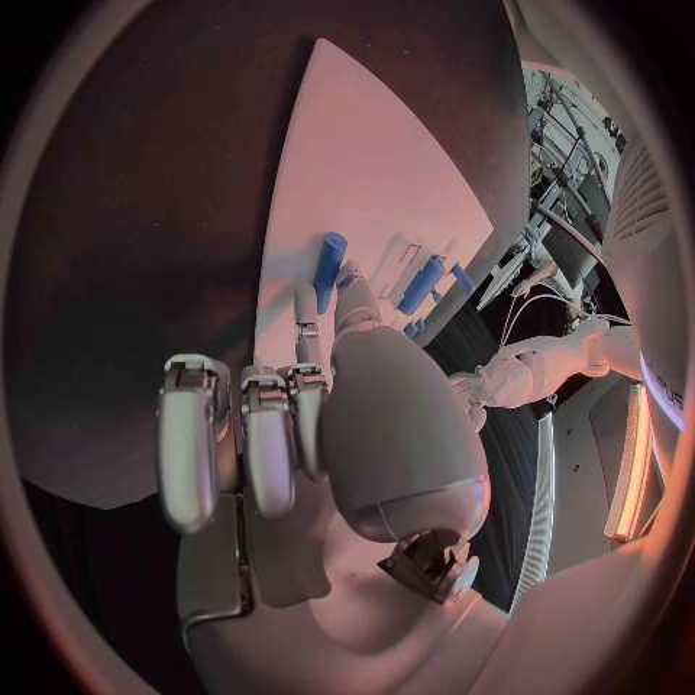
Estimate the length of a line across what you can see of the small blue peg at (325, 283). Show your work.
Physical size: about 5.2 cm
Edge pixels: (319, 313), (337, 234)
Apparent size = sqrt((337 - 319)^2 + (313 - 234)^2) = 81 px
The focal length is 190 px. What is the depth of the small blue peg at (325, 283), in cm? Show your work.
Distance from the camera = focal length * physical size / apparent size = 190 * 5.2 / 81 = 12.2 cm
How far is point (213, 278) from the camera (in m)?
0.090
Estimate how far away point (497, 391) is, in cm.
31.4
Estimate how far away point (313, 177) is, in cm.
8.2
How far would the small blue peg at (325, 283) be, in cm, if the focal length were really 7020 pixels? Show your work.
Distance from the camera = focal length * physical size / apparent size = 7020 * 5.2 / 81 = 450.7 cm
